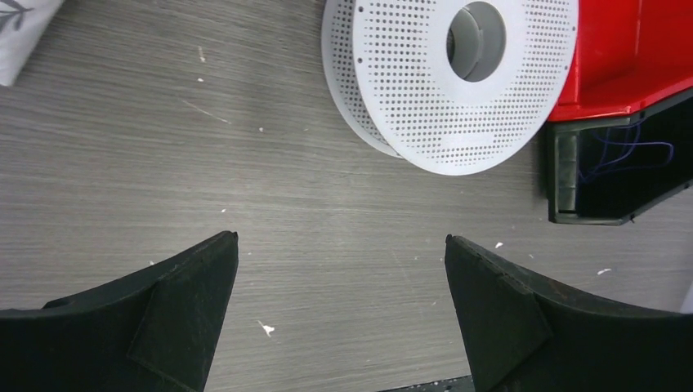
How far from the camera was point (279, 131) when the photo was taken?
0.944 ft

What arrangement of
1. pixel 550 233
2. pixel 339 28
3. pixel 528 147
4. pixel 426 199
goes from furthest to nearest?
pixel 550 233 > pixel 528 147 > pixel 426 199 > pixel 339 28

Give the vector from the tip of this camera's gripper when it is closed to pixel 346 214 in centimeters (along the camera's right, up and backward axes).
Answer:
(0.2, 0.3, -18.4)

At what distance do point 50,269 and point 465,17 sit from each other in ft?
1.227

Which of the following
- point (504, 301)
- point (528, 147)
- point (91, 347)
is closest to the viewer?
point (91, 347)

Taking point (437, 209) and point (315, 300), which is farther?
point (437, 209)

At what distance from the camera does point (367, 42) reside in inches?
8.81

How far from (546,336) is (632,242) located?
0.607 m

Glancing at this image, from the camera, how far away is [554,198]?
39.2 cm

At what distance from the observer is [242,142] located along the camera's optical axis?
0.916 feet

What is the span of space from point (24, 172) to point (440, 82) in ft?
0.953

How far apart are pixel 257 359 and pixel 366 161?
219 millimetres

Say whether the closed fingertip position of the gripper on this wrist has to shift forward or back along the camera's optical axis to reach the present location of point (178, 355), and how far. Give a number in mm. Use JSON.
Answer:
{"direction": "back", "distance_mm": 55}

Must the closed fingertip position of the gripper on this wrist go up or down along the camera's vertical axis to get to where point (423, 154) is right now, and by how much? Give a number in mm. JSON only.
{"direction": "up", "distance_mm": 51}

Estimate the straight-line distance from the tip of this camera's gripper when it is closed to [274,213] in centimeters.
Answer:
16.8

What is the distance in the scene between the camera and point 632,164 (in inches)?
17.95

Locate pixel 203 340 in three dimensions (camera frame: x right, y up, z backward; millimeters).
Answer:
(-45, -45, -112)

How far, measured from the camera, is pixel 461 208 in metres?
0.384

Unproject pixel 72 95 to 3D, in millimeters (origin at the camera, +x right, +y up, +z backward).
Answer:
(-181, 68, -230)

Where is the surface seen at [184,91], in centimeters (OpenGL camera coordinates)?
(-11.7, 7.8, -25.4)

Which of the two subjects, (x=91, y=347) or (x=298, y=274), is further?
(x=298, y=274)

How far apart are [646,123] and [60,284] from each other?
0.627 metres

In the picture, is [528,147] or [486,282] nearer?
[486,282]

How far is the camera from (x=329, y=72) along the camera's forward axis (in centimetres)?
28.8

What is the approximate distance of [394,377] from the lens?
42.2cm

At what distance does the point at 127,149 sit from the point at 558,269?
524 millimetres

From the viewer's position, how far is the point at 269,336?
34.1cm
